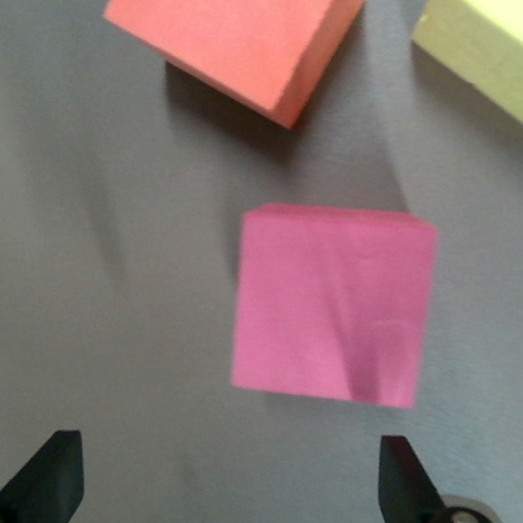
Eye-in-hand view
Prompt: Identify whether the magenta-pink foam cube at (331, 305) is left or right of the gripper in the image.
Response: Confirmed: right.

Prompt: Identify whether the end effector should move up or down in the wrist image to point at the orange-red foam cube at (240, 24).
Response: Up, in the image.

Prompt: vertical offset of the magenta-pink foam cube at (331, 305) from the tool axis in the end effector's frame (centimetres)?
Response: Nudge it 5.1 centimetres up.

